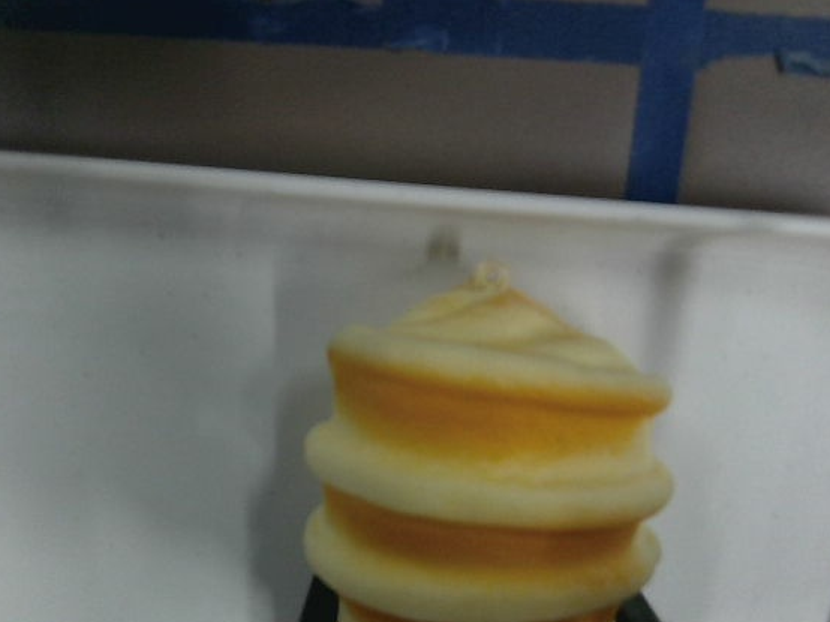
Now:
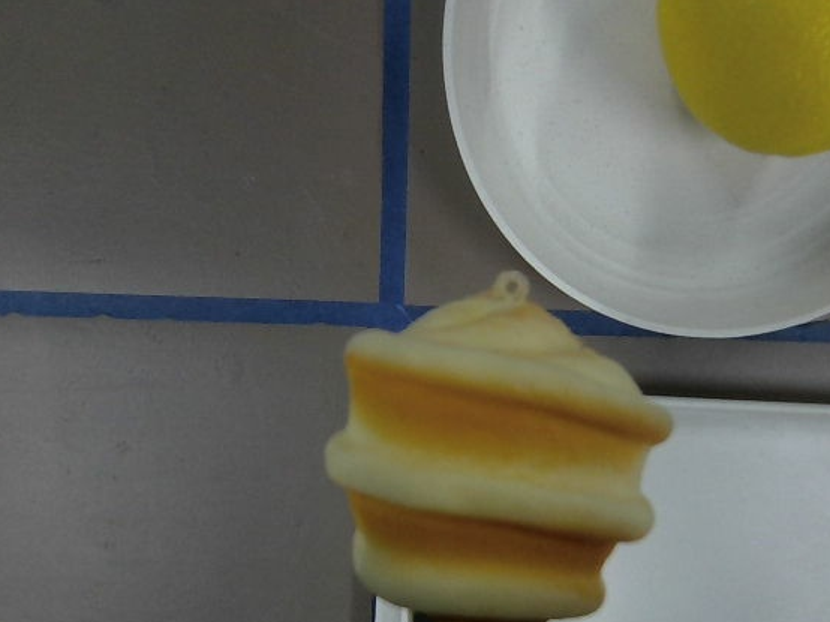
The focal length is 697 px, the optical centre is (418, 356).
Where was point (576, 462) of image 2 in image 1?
moved
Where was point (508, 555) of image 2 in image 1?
moved
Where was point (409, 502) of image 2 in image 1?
moved
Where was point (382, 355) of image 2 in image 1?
moved
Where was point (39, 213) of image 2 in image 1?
out of view
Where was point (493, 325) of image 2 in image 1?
moved
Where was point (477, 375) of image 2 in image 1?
moved
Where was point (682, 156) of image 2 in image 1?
out of view
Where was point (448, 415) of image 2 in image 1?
moved
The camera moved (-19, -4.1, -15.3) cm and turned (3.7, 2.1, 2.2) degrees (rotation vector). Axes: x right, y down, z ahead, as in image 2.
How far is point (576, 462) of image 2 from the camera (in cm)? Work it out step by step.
Same point in image 1: it moved, so can't triangulate
Depth by eye ~ 12.4 cm
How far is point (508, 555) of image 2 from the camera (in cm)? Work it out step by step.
Same point in image 1: it moved, so can't triangulate
Depth by eye ~ 12.3 cm
